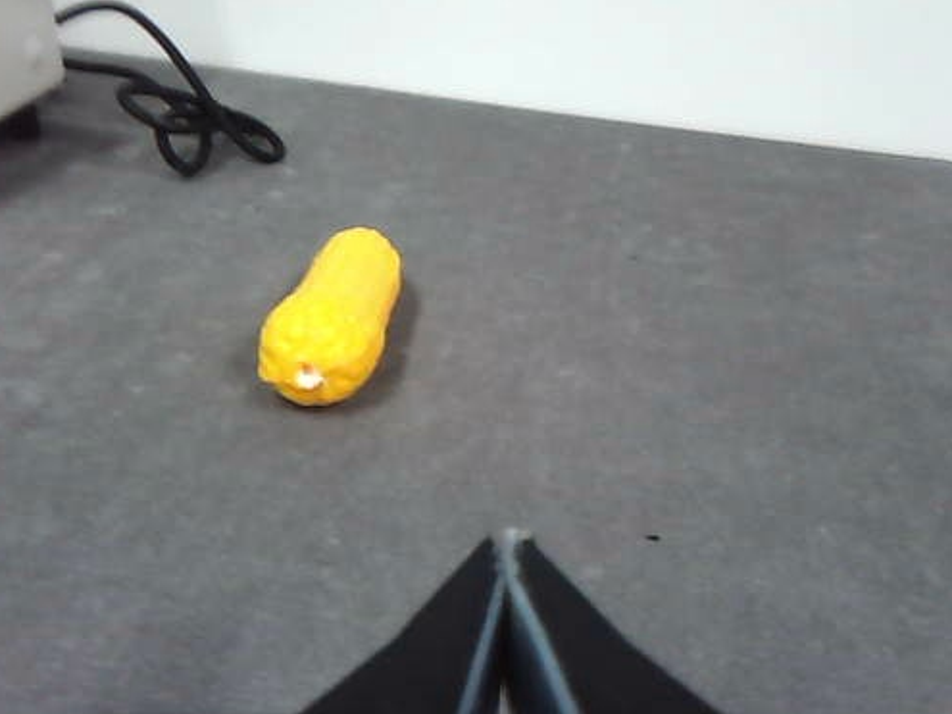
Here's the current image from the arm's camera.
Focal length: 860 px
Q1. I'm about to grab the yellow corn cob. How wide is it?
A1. 45 mm.

